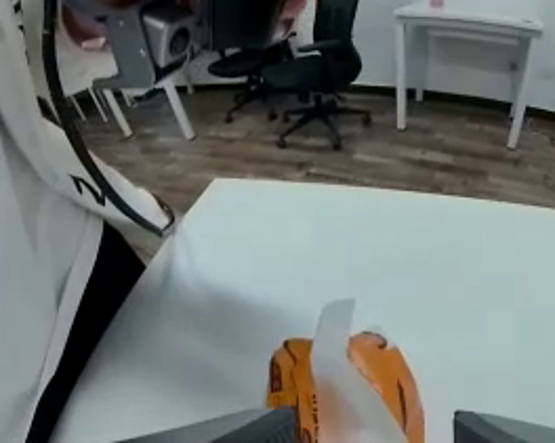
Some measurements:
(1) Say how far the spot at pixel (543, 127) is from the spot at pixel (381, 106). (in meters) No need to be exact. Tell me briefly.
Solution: I'd say 1.1 meters.
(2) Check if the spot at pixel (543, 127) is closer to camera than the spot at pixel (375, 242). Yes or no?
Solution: No.
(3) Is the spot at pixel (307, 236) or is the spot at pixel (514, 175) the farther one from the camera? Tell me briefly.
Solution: The spot at pixel (514, 175) is farther.
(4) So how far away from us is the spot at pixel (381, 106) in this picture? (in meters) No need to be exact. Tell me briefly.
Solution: It's 2.1 meters away.
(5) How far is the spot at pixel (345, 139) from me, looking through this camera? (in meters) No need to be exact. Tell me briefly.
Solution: That's 1.9 meters.
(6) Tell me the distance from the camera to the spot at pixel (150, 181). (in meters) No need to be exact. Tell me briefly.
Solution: 2.3 meters from the camera.
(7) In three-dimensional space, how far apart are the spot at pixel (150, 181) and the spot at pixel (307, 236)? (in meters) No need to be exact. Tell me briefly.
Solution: It comes to 2.1 meters.
